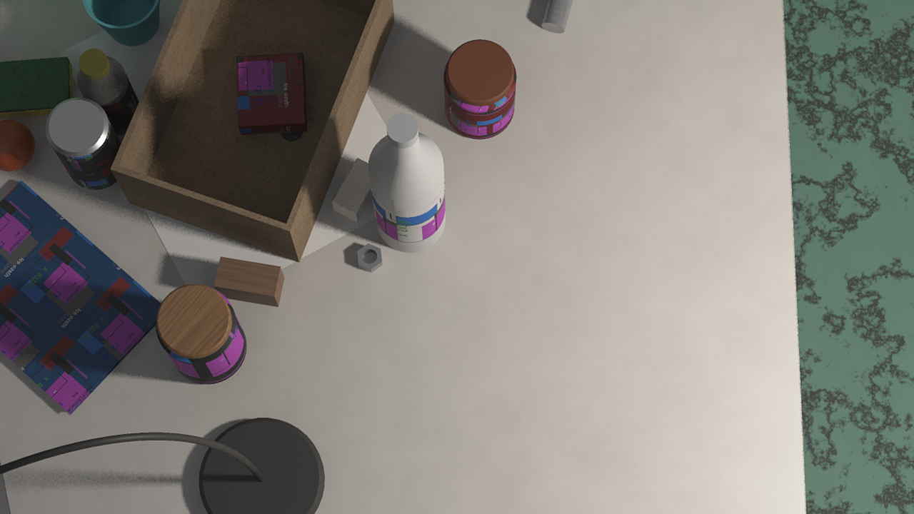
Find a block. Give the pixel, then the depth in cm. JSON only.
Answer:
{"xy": [249, 281], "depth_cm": 208.0}

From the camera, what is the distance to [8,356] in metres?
2.099

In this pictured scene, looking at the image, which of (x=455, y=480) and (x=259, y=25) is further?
(x=259, y=25)

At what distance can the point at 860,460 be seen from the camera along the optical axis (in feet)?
9.570

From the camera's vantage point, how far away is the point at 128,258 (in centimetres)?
213.7

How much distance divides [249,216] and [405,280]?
0.202 metres

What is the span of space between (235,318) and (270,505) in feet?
0.663

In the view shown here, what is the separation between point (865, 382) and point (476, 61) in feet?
3.707

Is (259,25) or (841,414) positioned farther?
(841,414)

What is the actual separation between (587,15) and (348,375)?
0.492 meters

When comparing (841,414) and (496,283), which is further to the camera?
(841,414)

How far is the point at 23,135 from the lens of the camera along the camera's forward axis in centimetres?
212.5

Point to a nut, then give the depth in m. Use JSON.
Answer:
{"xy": [369, 250], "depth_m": 2.129}

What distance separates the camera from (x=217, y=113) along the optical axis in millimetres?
2179

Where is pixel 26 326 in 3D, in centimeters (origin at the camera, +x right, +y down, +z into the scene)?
(-46.3, 7.5, 210.8)

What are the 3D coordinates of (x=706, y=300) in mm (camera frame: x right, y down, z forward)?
(270, 47, 2122)

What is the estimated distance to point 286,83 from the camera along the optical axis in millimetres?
2154

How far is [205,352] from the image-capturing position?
6.485 feet

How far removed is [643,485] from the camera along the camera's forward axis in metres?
2.068
